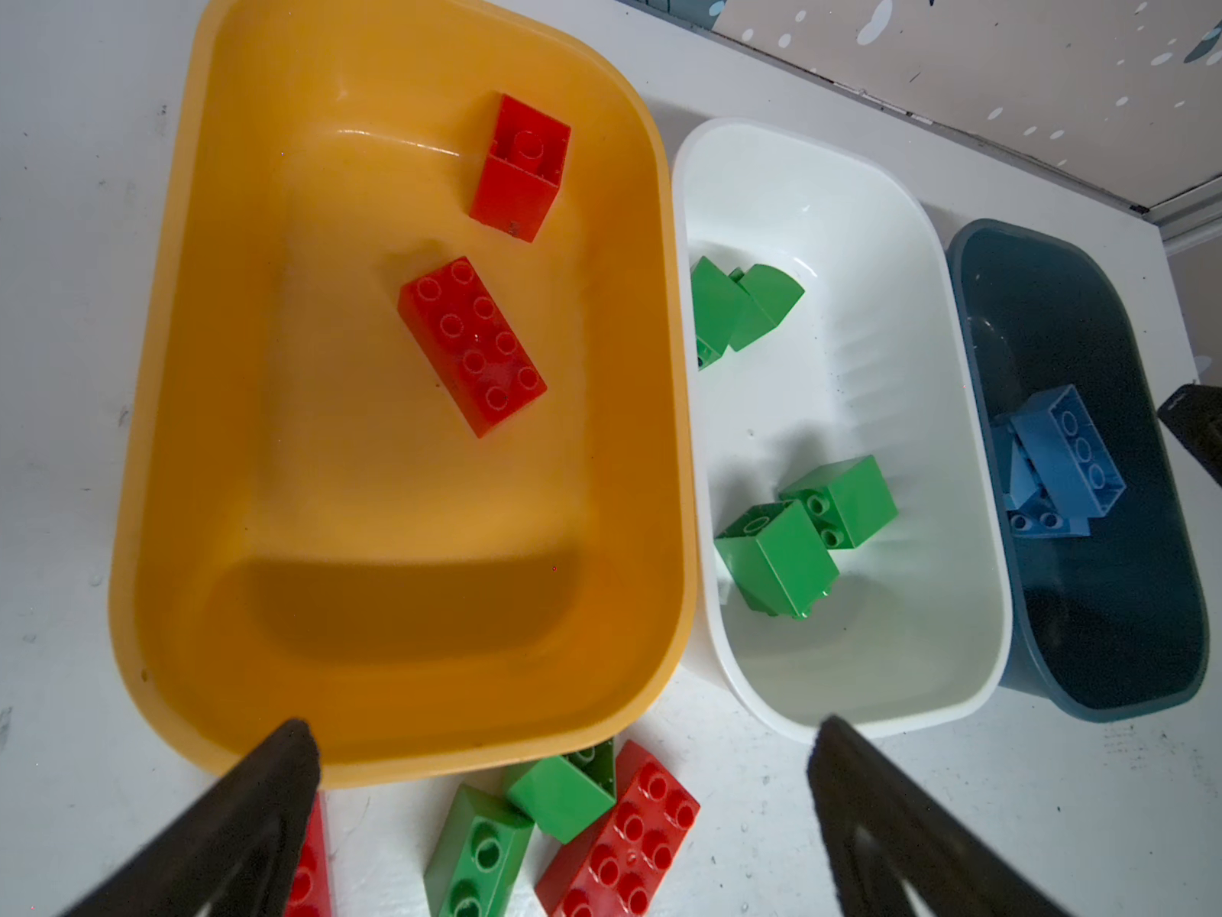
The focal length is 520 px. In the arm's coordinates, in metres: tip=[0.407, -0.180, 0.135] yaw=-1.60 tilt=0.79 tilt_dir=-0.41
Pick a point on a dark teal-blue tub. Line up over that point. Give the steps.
Dark teal-blue tub: at (1110, 632)
Where the gripper would land: (447, 664)
Offset right in the image ≈ 0.391 m
Offset up in the image ≈ 0.001 m
Image right, in the arm's axes = (cos(yaw), sin(yaw)) = (cos(-1.60), sin(-1.60)) = (-0.029, -1.000)
Image up, in the arm's axes = (-sin(yaw), cos(yaw)) = (1.000, -0.029)
Move = offset right · image right + offset up · image up = 0.391 · (-0.029, -1.000) + 0.001 · (1.000, -0.029) = (-0.010, -0.391) m
Target = tip + move = (0.407, -0.180) + (-0.010, -0.391) = (0.397, -0.571) m
Length of the move = √((-0.010)² + (-0.391)²) = 0.391 m
Lined up before the move (within 0.02 m)? 0.391 ≥ 0.02, so no
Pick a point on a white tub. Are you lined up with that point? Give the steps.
White tub: at (855, 380)
Where the gripper would land: (447, 664)
Offset right in the image ≈ 0.227 m
Offset up in the image ≈ 0.136 m
Image right, in the arm's axes = (cos(yaw), sin(yaw)) = (cos(-1.60), sin(-1.60)) = (-0.029, -1.000)
Image up, in the arm's axes = (-sin(yaw), cos(yaw)) = (1.000, -0.029)
Move = offset right · image right + offset up · image up = 0.227 · (-0.029, -1.000) + 0.136 · (1.000, -0.029) = (0.129, -0.231) m
Target = tip + move = (0.407, -0.180) + (0.129, -0.231) = (0.536, -0.411) m
Length of the move = √(0.129² + (-0.231)²) = 0.265 m
Lined up (within 0.02 m)? 0.265 ≥ 0.02, so no
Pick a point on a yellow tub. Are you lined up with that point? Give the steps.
Yellow tub: at (412, 584)
Where the gripper would land: (447, 664)
Offset right in the image ≈ -0.015 m
Offset up in the image ≈ 0.029 m
Image right, in the arm's axes = (cos(yaw), sin(yaw)) = (cos(-1.60), sin(-1.60)) = (-0.029, -1.000)
Image up, in the arm's axes = (-sin(yaw), cos(yaw)) = (1.000, -0.029)
Move = offset right · image right + offset up · image up = -0.015 · (-0.029, -1.000) + 0.029 · (1.000, -0.029) = (0.029, 0.014) m
Target = tip + move = (0.407, -0.180) + (0.029, 0.014) = (0.436, -0.166) m
Length of the move = √(0.029² + 0.014²) = 0.032 m
Lined up (within 0.02 m)? 0.032 ≥ 0.02, so no
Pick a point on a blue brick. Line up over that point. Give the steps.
Blue brick: at (1054, 428)
Where the gripper would land: (447, 664)
Offset right in the image ≈ 0.315 m
Offset up in the image ≈ 0.105 m
Image right, in the arm's axes = (cos(yaw), sin(yaw)) = (cos(-1.60), sin(-1.60)) = (-0.029, -1.000)
Image up, in the arm's axes = (-sin(yaw), cos(yaw)) = (1.000, -0.029)
Move = offset right · image right + offset up · image up = 0.315 · (-0.029, -1.000) + 0.105 · (1.000, -0.029) = (0.096, -0.318) m
Target = tip + move = (0.407, -0.180) + (0.096, -0.318) = (0.503, -0.498) m
Length of the move = √(0.096² + (-0.318)²) = 0.332 m
Lined up before the move (within 0.02 m)? 0.332 ≥ 0.02, so no
